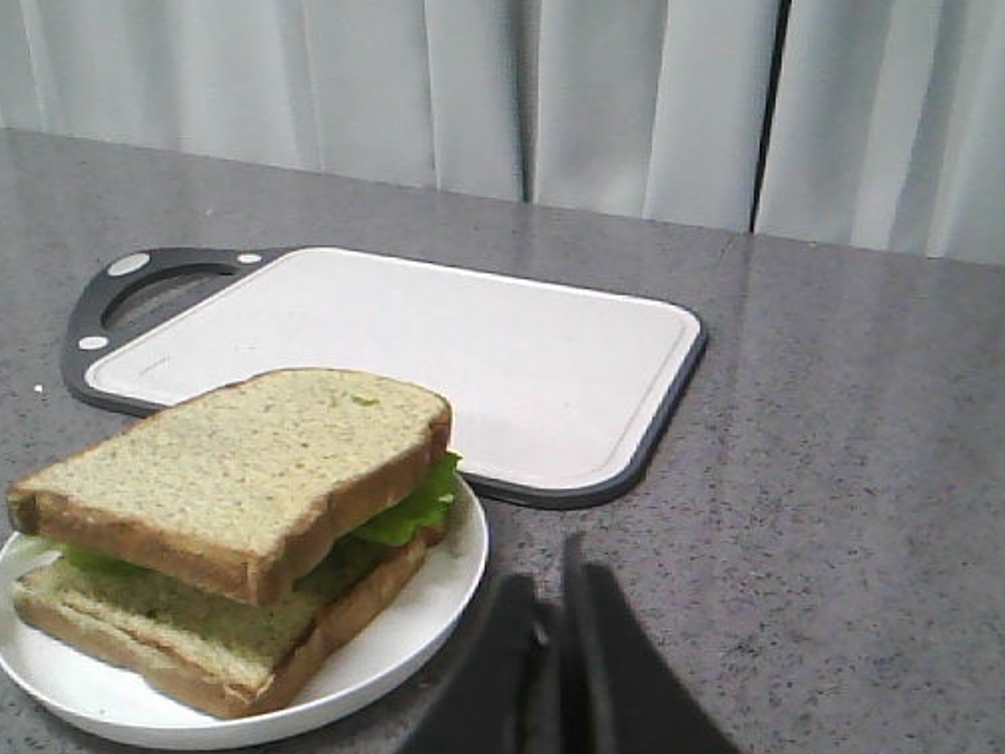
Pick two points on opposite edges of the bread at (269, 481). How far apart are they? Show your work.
Actual span: about 13.7 cm
Edges: (116, 556), (441, 398)
Apparent span = sqrt((441 - 116)^2 + (556 - 398)^2) = 361 px
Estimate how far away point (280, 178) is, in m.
0.892
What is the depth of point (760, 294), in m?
0.682
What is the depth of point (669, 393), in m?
0.530
